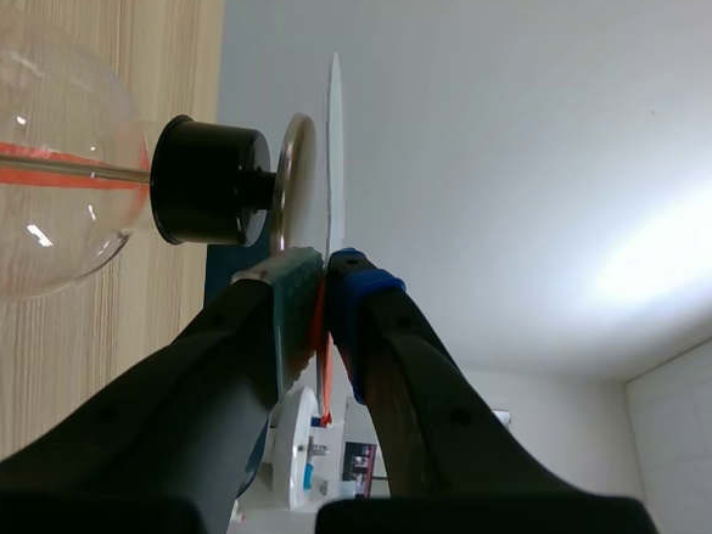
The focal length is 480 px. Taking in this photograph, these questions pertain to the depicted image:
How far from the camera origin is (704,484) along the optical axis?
6.591 feet

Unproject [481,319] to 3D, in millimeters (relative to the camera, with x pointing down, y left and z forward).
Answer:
(234, -563, 2133)

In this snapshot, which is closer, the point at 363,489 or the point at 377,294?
the point at 377,294

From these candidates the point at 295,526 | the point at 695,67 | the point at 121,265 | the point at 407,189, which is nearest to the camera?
the point at 121,265

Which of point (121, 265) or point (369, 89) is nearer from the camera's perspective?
point (121, 265)

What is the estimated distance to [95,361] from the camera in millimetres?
327

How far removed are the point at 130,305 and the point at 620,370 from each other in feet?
8.746

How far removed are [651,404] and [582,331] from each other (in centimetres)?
68.9

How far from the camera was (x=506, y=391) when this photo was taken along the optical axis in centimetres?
263.5

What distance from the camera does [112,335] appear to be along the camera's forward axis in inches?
13.63

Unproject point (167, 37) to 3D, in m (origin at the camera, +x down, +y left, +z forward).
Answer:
(-0.185, 0.152, 0.379)

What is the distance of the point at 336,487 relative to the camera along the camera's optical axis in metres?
2.379

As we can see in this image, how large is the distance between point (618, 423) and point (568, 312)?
1015 mm

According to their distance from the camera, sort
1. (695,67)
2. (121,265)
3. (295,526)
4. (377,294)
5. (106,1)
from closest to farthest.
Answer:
1. (377,294)
2. (106,1)
3. (121,265)
4. (695,67)
5. (295,526)

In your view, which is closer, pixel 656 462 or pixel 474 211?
pixel 474 211

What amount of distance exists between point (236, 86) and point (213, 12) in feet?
2.444

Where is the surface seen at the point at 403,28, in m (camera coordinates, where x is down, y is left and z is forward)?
(-0.508, -0.101, 0.995)

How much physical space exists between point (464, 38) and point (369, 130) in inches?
13.81

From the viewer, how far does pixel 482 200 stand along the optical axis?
1446 mm

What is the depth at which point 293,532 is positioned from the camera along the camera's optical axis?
2.107 meters

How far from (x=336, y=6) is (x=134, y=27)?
750 mm

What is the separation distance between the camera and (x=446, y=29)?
986 millimetres

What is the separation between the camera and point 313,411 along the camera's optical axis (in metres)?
2.443
